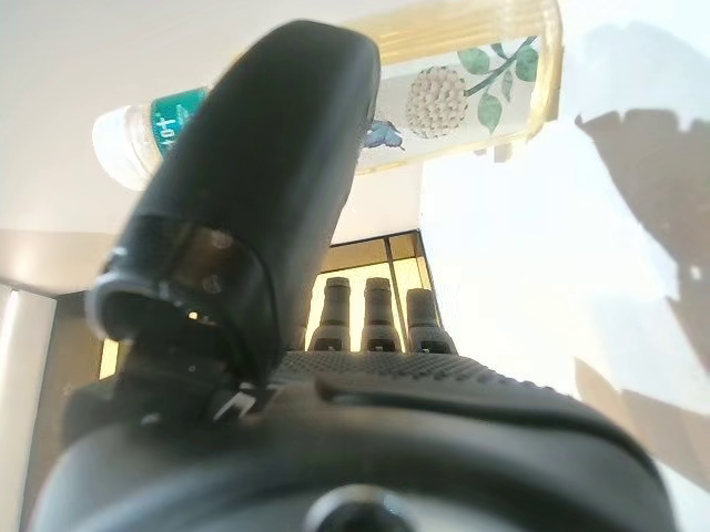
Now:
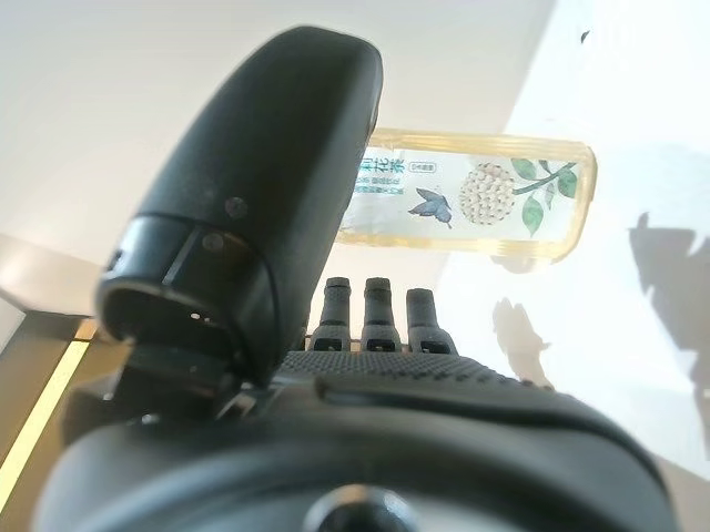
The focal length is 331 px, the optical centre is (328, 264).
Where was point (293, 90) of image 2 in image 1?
on the gripper
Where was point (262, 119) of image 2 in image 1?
on the gripper
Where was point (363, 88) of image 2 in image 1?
moved
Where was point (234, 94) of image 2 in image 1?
on the gripper
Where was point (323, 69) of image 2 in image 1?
on the gripper
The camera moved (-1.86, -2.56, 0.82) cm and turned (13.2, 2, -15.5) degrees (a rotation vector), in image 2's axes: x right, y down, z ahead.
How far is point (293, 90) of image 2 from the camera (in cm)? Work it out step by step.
Match in image 1: it moves with the camera, so can't triangulate
Depth ≈ 7.0 cm
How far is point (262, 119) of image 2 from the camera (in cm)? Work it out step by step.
Match in image 1: it moves with the camera, so can't triangulate
Depth ≈ 6.5 cm
